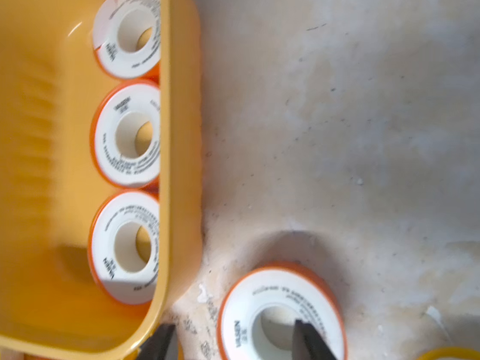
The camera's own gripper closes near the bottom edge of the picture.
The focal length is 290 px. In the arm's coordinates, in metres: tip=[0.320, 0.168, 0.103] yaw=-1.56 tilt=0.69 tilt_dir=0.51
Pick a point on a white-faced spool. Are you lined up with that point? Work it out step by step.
White-faced spool: at (128, 16)
Spot straight below the gripper: (271, 288)
Offset right in the picture ≈ -0.101 m
Offset up in the picture ≈ 0.174 m
Picture right, in the arm's axes = (cos(yaw), sin(yaw)) = (cos(-1.56), sin(-1.56)) = (0.011, -1.000)
Picture up, in the arm's axes = (-sin(yaw), cos(yaw)) = (1.000, 0.011)
Move = offset right · picture right + offset up · picture up = -0.101 · (0.011, -1.000) + 0.174 · (1.000, 0.011) = (0.173, 0.103) m
Goal = tip + move = (0.320, 0.168) + (0.173, 0.103) = (0.493, 0.271) m
Distance to move = √(0.173² + 0.103²) = 0.201 m
Lined up (within 0.02 m)? 0.201 ≥ 0.02, so no
